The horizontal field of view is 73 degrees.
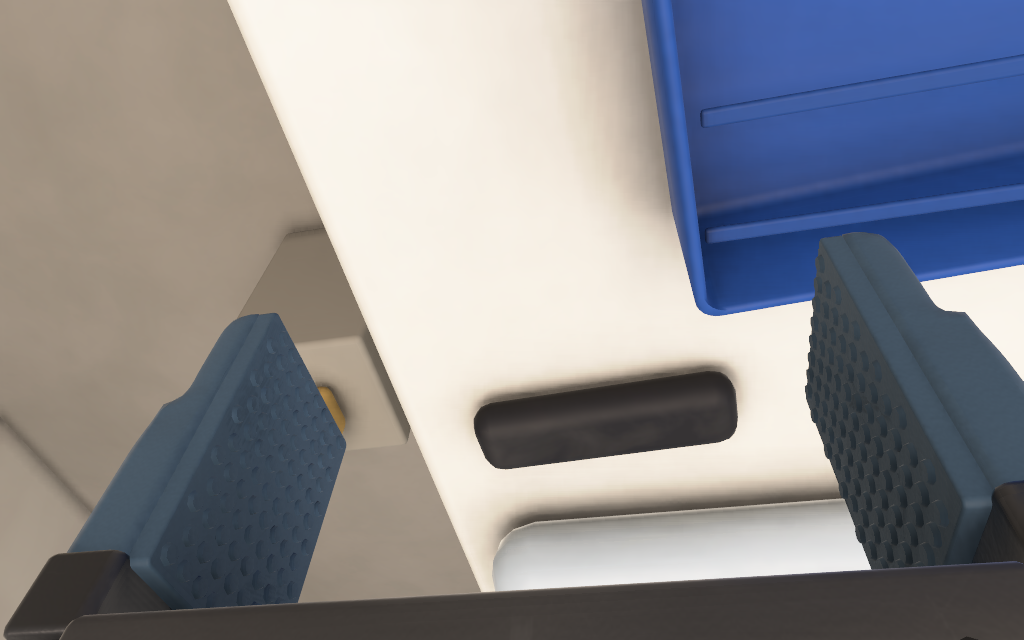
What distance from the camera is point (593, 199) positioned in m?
0.34

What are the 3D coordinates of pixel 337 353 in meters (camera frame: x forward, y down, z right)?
(1.017, 0.050, -0.258)

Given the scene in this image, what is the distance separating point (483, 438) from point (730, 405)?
0.15 m

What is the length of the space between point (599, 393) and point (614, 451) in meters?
0.04

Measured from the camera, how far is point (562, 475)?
48.0 centimetres

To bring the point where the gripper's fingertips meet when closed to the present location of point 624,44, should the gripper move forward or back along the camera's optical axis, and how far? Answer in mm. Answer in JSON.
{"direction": "forward", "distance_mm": 165}

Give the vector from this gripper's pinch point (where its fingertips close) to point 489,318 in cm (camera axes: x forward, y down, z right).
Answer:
(26.4, -0.8, -2.0)

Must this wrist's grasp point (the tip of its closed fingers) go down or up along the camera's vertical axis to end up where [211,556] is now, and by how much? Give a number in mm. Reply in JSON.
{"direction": "down", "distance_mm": 27}

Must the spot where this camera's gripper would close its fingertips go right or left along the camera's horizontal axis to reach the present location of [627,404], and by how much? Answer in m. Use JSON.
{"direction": "right", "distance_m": 0.060}

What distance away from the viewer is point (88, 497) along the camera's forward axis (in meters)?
1.90

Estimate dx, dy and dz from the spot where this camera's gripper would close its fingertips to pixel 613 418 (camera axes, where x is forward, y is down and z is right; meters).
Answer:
(0.272, 0.051, 0.053)

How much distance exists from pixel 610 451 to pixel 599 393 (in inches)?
1.54

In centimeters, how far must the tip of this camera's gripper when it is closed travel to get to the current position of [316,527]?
5.5

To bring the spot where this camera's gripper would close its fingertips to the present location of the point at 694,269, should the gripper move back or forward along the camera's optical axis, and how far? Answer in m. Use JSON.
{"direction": "forward", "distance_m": 0.140}

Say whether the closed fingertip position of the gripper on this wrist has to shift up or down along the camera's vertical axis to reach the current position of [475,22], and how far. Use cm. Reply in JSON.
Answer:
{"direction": "up", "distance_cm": 13.4}

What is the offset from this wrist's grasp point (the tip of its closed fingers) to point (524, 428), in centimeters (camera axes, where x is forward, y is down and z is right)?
(28.2, 5.8, 0.1)

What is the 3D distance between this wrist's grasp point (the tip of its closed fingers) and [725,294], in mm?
179

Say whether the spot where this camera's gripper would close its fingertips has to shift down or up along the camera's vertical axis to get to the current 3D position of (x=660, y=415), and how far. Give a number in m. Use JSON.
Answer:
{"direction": "down", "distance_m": 0.049}

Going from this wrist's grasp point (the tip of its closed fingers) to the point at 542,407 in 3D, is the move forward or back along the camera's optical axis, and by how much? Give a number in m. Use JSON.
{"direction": "forward", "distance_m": 0.282}

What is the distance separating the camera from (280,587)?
0.12 metres
